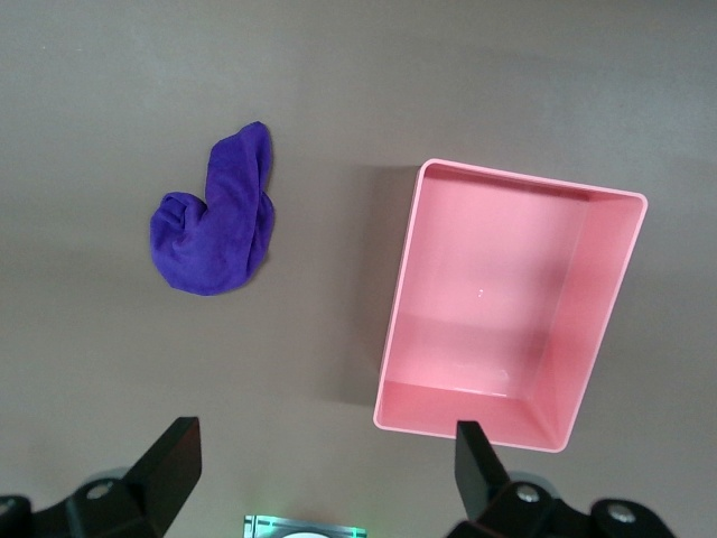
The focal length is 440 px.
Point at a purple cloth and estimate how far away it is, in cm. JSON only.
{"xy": [207, 247], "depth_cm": 52.7}
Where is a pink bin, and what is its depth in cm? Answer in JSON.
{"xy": [517, 258], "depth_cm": 56.7}
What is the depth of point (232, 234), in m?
0.539
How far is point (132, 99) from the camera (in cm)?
52.0
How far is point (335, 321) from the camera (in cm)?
59.6
